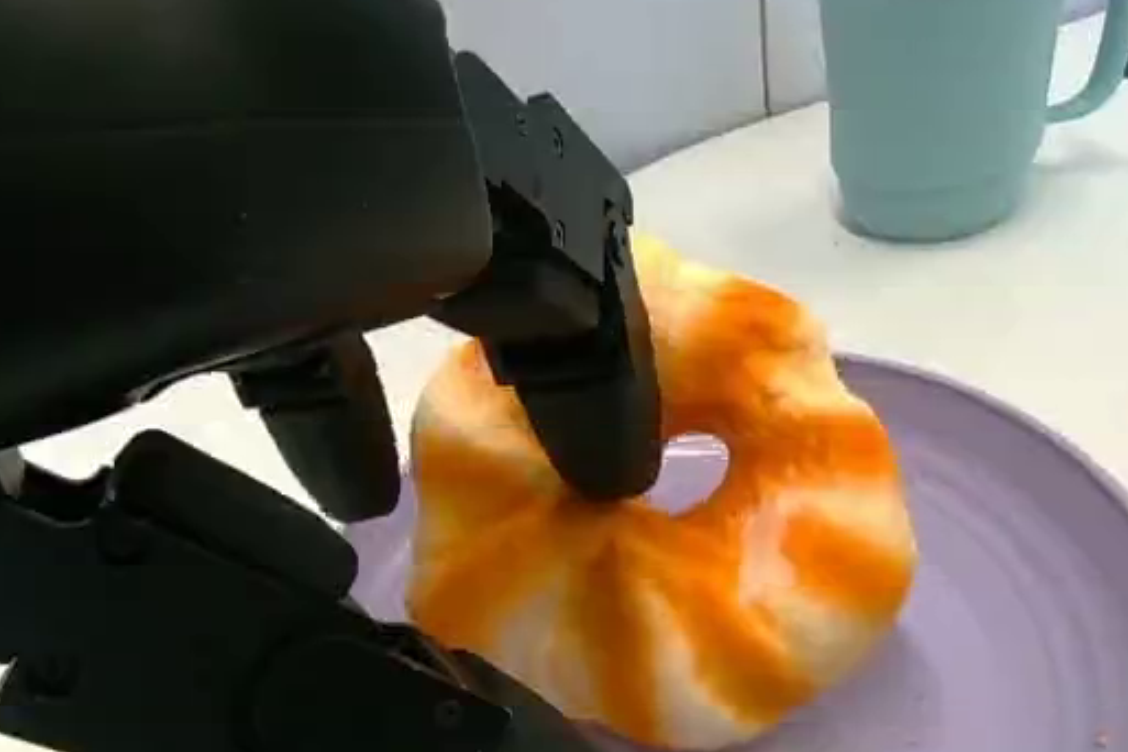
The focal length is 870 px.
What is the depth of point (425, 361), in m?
0.381
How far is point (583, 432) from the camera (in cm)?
15.0
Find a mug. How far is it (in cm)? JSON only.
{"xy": [940, 53], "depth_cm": 29.0}
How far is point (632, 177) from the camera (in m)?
0.475
